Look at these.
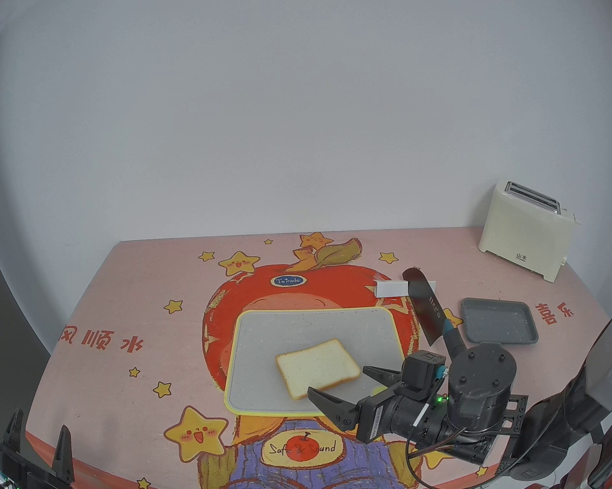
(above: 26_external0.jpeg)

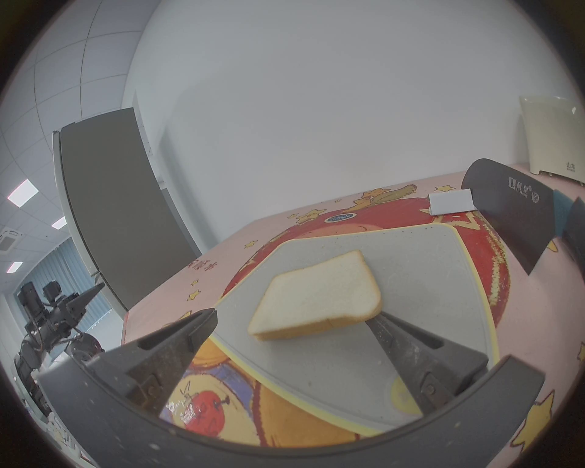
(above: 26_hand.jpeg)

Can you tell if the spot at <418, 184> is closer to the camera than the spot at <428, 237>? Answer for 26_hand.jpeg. No.
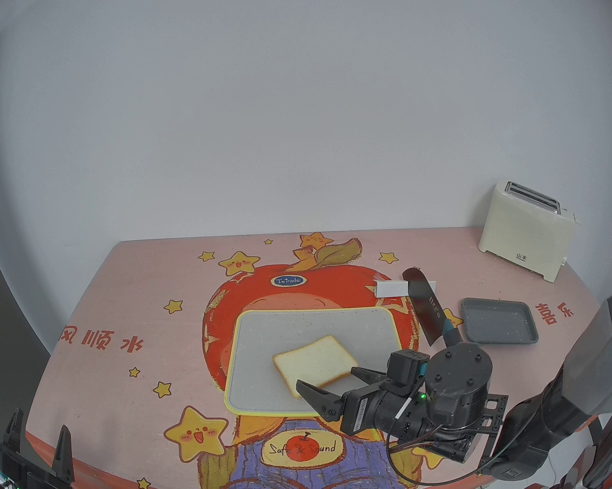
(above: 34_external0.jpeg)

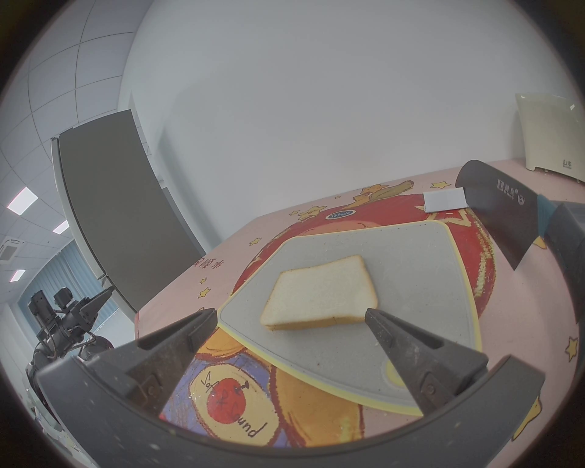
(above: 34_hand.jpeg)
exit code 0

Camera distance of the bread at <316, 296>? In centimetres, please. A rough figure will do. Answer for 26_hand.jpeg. 12
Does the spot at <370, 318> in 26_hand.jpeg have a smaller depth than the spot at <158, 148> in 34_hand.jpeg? Yes.
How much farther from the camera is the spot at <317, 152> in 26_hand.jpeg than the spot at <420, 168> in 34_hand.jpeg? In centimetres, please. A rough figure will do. 10
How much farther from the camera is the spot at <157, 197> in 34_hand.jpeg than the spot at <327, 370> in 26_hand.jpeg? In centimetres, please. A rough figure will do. 56
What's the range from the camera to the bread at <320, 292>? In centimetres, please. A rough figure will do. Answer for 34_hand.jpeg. 14
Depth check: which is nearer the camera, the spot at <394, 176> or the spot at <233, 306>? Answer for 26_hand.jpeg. spot at <233, 306>
